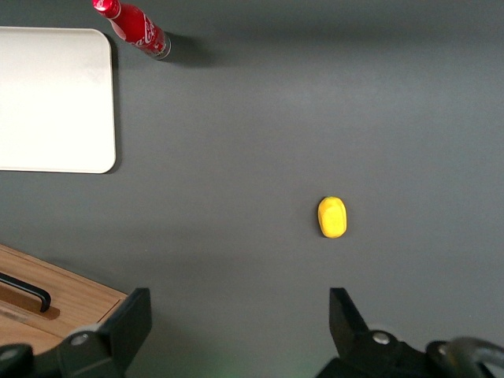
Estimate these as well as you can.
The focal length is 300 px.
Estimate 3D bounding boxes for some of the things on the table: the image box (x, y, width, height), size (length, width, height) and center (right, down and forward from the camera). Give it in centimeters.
yellow computer mouse: [318, 197, 28, 41]; [7.4, 4.8, 4.1]; [15.1, 5.2, 57.6] cm

